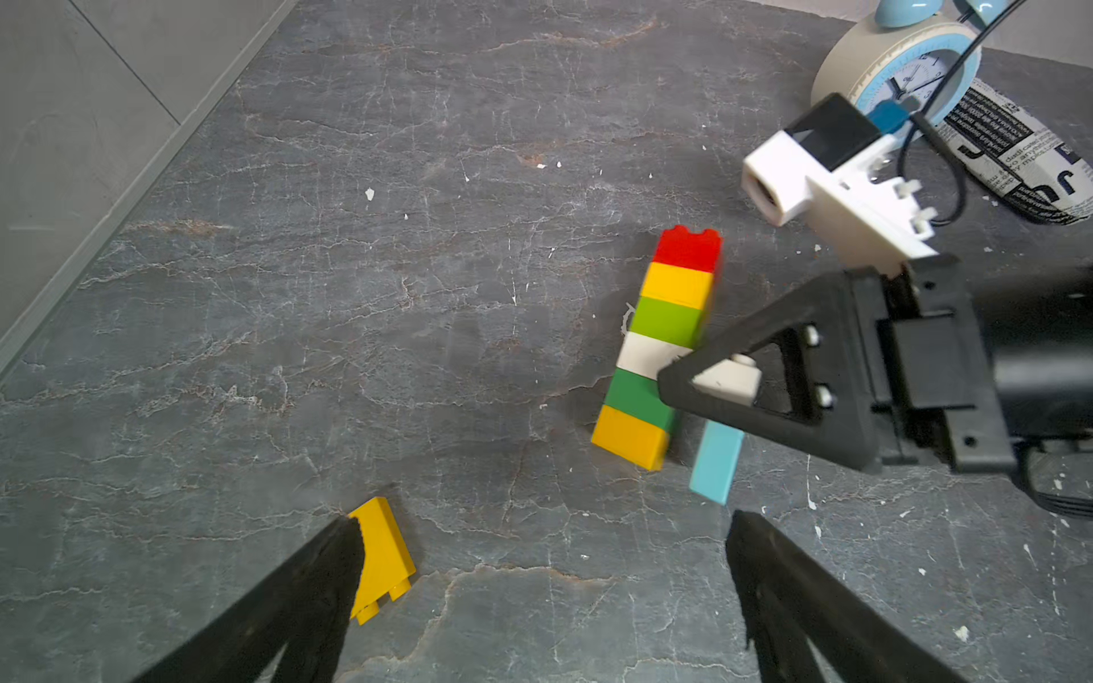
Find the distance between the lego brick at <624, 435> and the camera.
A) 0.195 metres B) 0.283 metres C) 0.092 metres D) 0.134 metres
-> A)
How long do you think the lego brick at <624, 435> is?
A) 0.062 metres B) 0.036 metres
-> B)
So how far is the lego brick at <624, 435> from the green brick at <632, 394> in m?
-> 0.020 metres
